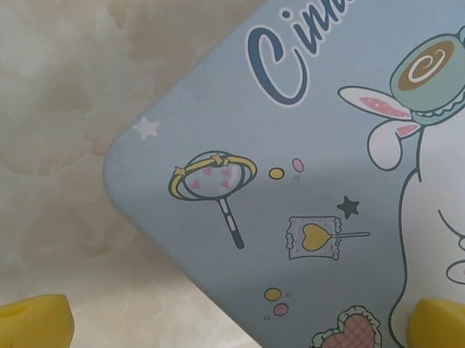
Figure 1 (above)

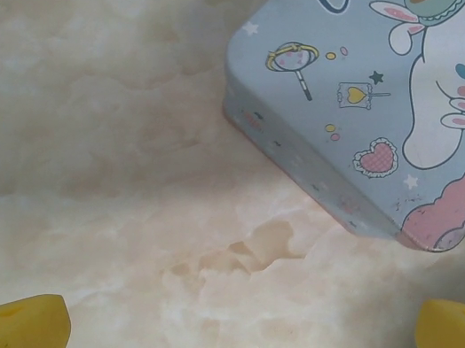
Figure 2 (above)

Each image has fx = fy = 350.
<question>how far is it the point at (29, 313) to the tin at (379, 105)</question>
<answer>13.9 cm</answer>
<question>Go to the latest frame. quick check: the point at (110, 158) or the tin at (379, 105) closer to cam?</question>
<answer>The tin at (379, 105)</answer>
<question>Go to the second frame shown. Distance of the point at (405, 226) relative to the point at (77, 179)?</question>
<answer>17.6 cm</answer>
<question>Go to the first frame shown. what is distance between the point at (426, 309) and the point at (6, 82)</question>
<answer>18.5 cm</answer>
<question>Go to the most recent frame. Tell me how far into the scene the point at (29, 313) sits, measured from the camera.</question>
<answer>7.9 cm</answer>
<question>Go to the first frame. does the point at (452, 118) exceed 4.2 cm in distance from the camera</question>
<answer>Yes</answer>
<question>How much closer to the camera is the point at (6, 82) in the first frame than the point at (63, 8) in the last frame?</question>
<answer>5.7 cm</answer>
